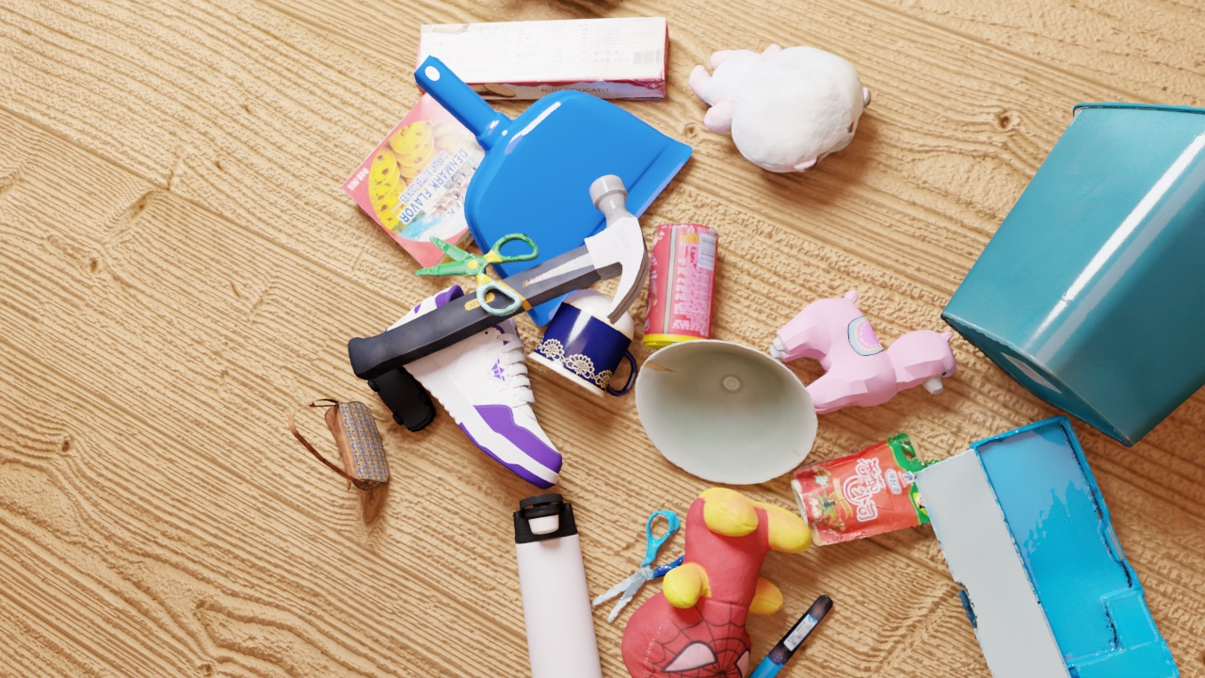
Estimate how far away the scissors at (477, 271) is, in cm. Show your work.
Edge pixels: (416, 274), (537, 249)
Actual size parallel to the image plane: about 11.9 cm
Size in pixels = sqrt((537 - 416)^2 + (274 - 249)^2) = 124 px
Focal length: about 860 px
Depth = focal length * actual size / size in pixels = 860 * 11.9 / 124 = 82.5 cm
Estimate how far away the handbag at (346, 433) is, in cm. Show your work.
Edge pixels: (310, 403), (388, 481)
Actual size parallel to the image plane: about 10.8 cm
Size in pixels = sqrt((388 - 310)^2 + (481 - 403)^2) = 110 px
Depth = focal length * actual size / size in pixels = 860 * 10.8 / 110 = 84.4 cm
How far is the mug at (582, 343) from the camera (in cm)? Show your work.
Edge pixels: (547, 323), (636, 379)
Actual size parallel to the image plane: about 10.5 cm
Size in pixels = sqrt((636 - 547)^2 + (379 - 323)^2) = 105 px
Depth = focal length * actual size / size in pixels = 860 * 10.5 / 105 = 86.0 cm
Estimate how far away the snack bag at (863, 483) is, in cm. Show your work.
Edge pixels: (799, 507), (937, 461)
Actual size parallel to the image plane: about 13.9 cm
Size in pixels = sqrt((937 - 799)^2 + (507 - 461)^2) = 145 px
Depth = focal length * actual size / size in pixels = 860 * 13.9 / 145 = 82.4 cm
